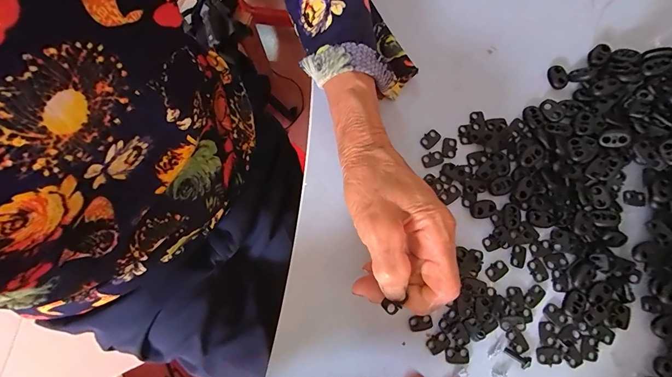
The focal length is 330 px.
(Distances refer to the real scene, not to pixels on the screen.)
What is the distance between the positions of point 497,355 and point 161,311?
0.344 meters

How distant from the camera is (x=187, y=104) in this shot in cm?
27.7

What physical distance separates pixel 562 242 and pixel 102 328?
1.527ft

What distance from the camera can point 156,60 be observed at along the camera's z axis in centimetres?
24.0

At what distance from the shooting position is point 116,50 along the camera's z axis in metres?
0.213

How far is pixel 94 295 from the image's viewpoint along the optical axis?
1.106ft

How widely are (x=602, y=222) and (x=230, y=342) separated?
15.15 inches

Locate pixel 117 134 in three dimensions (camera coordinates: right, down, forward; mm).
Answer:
(-153, -38, 233)

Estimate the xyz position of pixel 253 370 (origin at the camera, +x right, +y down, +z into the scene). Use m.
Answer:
(-0.093, 0.206, 0.376)

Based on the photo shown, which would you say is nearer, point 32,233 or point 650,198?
point 32,233

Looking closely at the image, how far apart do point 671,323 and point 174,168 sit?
0.416 m

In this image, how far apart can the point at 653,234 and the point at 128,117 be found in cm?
40.7

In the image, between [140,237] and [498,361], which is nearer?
[498,361]

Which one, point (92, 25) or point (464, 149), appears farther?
point (464, 149)

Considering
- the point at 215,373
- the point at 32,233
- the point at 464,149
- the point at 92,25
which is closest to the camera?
the point at 92,25

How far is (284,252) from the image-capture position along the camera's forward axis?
436 millimetres

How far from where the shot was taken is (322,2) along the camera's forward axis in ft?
0.850

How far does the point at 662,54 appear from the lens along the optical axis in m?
0.277

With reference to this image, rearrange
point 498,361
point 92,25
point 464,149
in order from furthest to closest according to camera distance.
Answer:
point 464,149 > point 498,361 > point 92,25

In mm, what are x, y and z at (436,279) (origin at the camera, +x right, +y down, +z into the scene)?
(63, 56, 206)

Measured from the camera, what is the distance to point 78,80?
0.198 meters

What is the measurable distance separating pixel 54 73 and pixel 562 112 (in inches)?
14.54

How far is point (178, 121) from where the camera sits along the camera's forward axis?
273 mm
